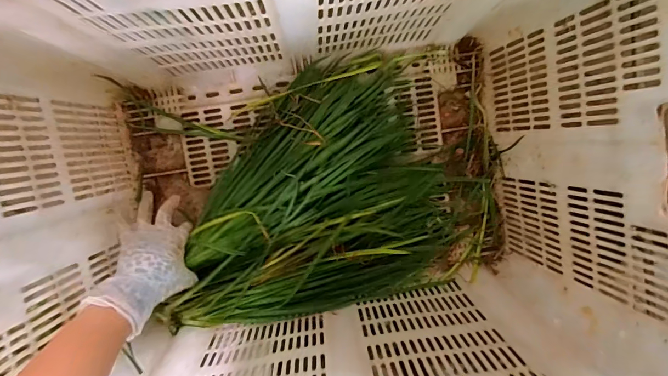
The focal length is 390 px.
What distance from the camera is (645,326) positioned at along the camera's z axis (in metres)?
0.408

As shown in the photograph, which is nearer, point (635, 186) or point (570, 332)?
point (635, 186)

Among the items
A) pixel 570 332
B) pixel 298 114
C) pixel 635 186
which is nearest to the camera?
pixel 635 186

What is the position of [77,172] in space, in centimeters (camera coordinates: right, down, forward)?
(-33.0, -1.9, 50.3)

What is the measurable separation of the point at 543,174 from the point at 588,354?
0.233 metres

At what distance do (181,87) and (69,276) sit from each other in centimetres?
31.8

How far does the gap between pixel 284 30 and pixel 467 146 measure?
350mm

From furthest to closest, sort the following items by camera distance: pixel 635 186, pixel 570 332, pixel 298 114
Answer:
pixel 298 114
pixel 570 332
pixel 635 186

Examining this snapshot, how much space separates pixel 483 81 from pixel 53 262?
64.8cm

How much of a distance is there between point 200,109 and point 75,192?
0.222m

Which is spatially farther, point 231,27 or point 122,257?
point 122,257

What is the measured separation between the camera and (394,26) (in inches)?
21.42

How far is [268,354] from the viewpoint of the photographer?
1.723ft

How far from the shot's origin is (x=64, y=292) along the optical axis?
452mm

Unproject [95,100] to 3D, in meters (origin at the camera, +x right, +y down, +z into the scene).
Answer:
(-0.354, -0.130, 0.581)

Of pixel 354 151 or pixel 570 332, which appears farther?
pixel 354 151

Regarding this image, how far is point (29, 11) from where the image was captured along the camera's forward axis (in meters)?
0.337

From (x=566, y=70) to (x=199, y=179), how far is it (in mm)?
543

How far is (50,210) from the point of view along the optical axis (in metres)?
0.451

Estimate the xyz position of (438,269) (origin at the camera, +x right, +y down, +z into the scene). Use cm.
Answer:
(17.8, 13.9, 66.6)

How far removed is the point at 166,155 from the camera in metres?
0.641

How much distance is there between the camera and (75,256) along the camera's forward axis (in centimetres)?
48.1

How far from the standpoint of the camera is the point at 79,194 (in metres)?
0.500
